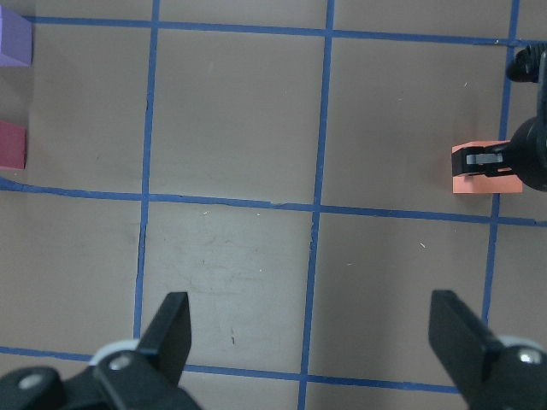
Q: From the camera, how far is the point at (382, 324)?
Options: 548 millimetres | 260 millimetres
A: 548 millimetres
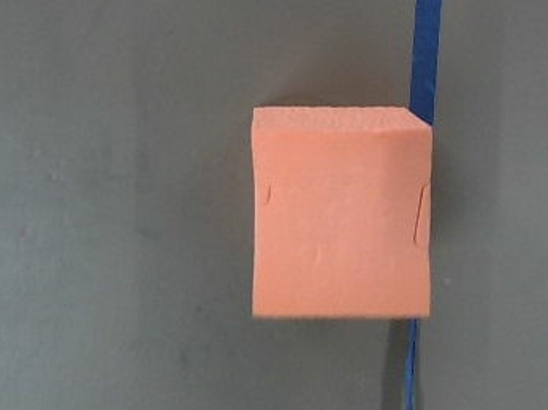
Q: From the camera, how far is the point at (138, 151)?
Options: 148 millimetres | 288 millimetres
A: 288 millimetres
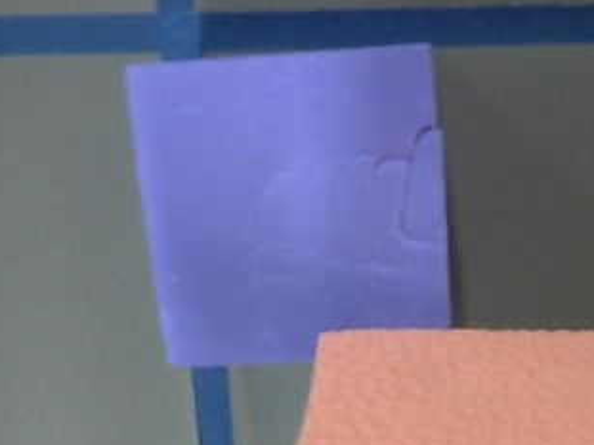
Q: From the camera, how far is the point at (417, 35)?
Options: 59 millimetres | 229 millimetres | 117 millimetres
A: 229 millimetres
